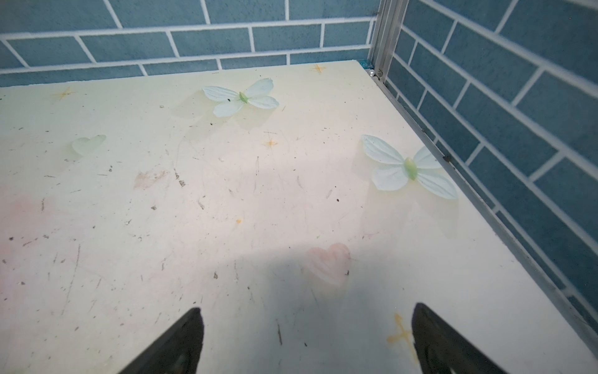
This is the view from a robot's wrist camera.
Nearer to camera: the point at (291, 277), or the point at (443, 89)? the point at (291, 277)
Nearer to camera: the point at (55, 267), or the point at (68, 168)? the point at (55, 267)
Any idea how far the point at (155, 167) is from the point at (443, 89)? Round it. approximately 38 cm
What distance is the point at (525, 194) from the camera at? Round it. approximately 22 cm
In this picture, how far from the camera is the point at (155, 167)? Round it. approximately 22 cm
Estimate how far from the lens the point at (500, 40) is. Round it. approximately 22 cm
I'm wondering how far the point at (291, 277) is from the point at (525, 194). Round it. approximately 25 cm
